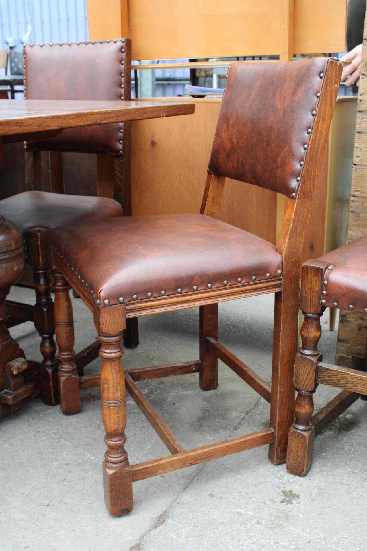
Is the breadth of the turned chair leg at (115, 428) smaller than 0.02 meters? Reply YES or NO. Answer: NO.
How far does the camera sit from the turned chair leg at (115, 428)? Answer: Approx. 1.74 meters.
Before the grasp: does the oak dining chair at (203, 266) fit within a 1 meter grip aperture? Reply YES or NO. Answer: YES.
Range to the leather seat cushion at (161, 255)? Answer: Approx. 1.71 meters.
